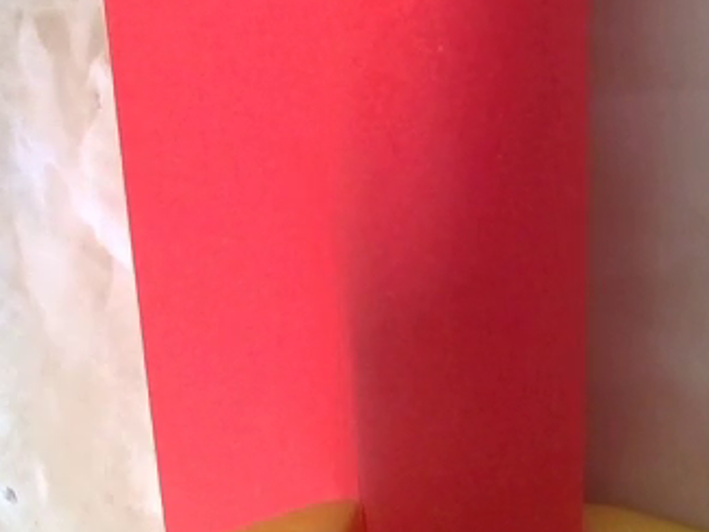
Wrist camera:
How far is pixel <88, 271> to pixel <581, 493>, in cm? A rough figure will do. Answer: Roughly 10 centimeters.
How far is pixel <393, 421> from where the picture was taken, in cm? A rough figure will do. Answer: Roughly 8 centimeters.
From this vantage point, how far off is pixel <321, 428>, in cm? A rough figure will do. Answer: Roughly 11 centimeters.
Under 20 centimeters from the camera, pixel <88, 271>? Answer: Yes.
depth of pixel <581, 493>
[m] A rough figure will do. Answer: Roughly 0.08 meters.
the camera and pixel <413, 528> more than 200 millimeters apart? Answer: No.
